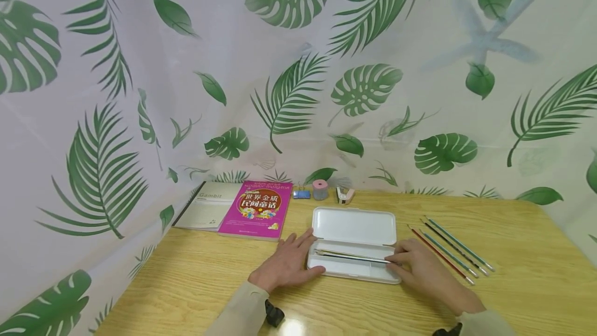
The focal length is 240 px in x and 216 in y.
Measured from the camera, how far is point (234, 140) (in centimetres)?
68.8

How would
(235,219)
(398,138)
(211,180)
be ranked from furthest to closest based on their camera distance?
1. (211,180)
2. (235,219)
3. (398,138)

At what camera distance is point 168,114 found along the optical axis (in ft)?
1.873

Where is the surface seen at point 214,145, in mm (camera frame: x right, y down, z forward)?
(-209, -68, 662)

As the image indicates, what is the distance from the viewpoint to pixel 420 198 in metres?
0.708

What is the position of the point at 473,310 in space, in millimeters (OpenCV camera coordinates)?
(289, 249, 381)

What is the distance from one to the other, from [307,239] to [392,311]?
0.221 meters

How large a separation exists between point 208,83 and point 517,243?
32.42 inches

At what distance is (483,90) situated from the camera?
0.497m

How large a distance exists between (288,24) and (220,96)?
0.706ft

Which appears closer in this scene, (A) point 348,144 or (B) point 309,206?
(A) point 348,144

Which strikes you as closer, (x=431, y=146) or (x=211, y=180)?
(x=431, y=146)

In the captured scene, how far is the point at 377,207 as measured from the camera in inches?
26.72

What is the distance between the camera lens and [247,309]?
1.318 feet

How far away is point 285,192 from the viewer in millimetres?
745

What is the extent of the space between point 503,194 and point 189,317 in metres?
0.853

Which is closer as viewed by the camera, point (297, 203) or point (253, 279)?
point (253, 279)

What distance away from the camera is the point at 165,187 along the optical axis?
556 mm

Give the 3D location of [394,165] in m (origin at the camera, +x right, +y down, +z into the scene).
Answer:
(0.288, -0.006, 0.665)

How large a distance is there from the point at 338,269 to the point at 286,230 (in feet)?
0.551

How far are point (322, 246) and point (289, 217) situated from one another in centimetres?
13.1

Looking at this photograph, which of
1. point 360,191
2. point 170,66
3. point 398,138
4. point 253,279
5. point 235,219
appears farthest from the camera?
point 360,191

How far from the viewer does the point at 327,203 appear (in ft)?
2.354
